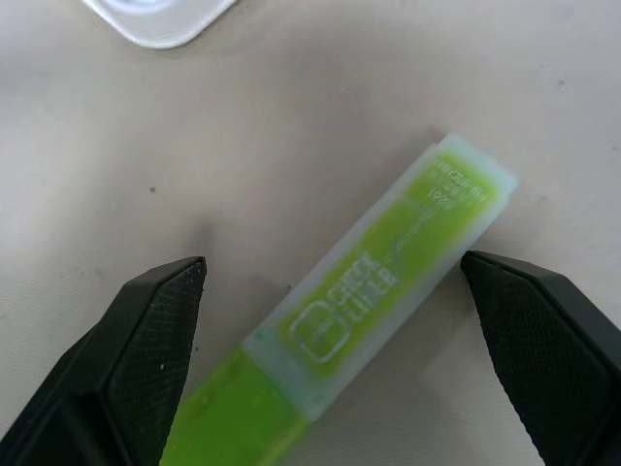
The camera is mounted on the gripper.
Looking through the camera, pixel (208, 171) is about 5 in away.
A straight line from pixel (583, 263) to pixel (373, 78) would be 3 in long.
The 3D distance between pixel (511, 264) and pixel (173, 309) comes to 3 in.
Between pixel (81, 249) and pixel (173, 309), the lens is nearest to pixel (173, 309).
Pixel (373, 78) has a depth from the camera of 5 in.
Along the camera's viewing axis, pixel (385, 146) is 5 in out.
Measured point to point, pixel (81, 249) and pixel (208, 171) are 2 in apart.
